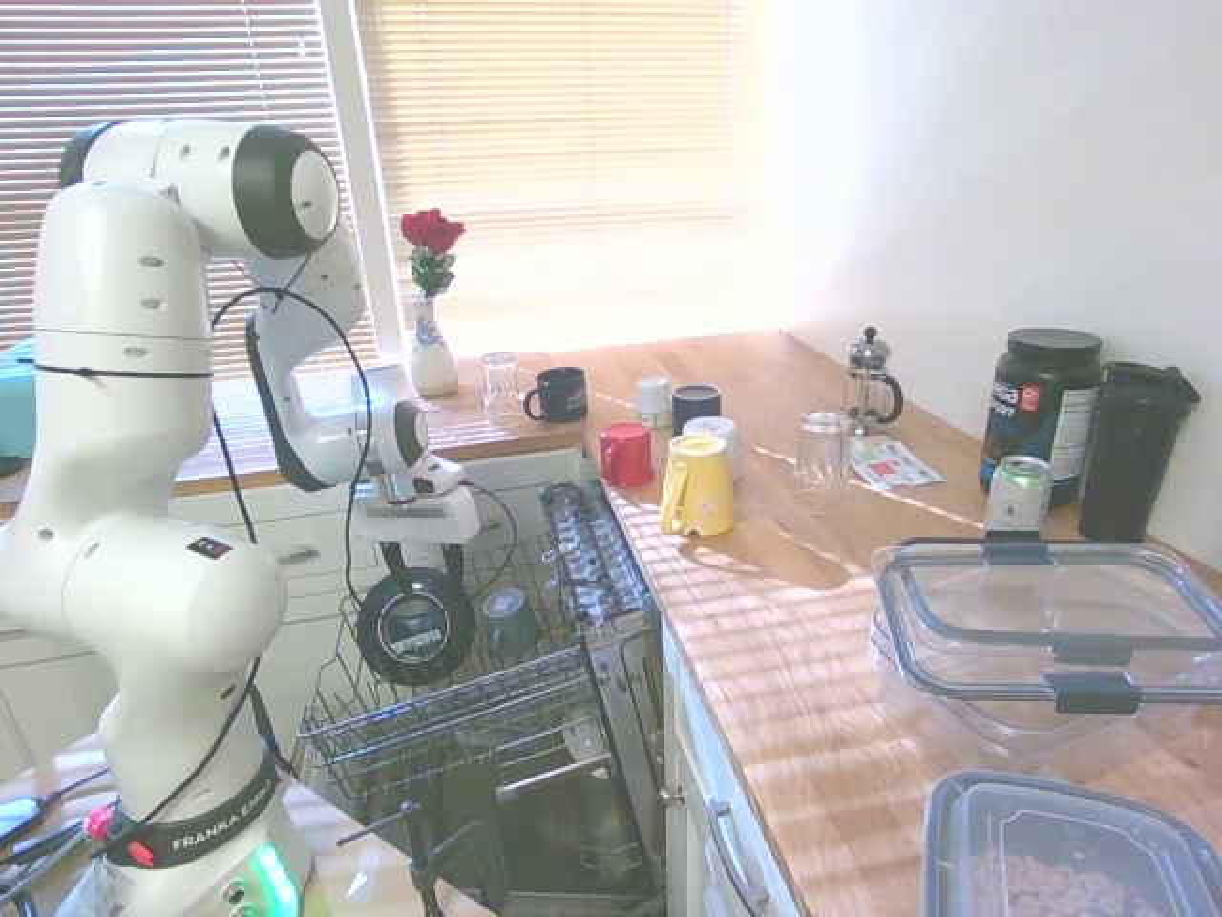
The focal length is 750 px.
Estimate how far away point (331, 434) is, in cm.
91.4
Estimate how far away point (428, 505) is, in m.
1.053
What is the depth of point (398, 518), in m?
1.079
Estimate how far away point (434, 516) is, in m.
1.053
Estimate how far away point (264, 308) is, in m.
0.765
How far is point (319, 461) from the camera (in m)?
0.915
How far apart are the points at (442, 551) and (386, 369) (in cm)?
27.0
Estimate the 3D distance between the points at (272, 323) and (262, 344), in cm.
3.6
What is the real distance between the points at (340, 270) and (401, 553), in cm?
49.6
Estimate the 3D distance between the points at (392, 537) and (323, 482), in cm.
19.3
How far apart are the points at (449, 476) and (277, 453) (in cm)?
22.2
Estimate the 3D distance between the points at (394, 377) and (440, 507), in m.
0.189
